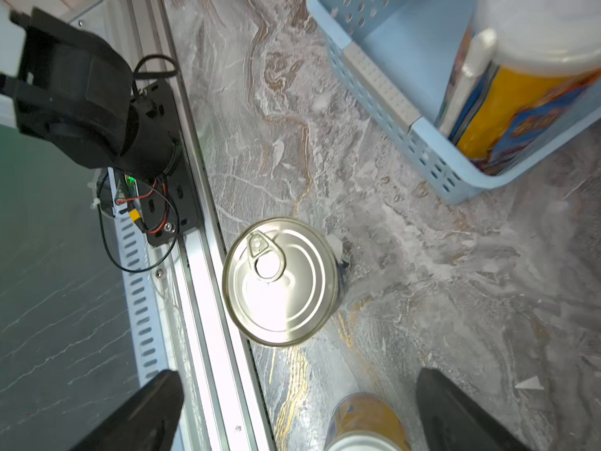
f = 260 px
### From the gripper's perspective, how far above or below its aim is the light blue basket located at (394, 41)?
Looks like 13.3 centimeters up.

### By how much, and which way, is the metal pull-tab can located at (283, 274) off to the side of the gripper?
That's 1.2 centimeters left.

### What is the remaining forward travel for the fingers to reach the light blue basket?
27.9 centimeters more.

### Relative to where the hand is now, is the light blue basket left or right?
Easy: right.

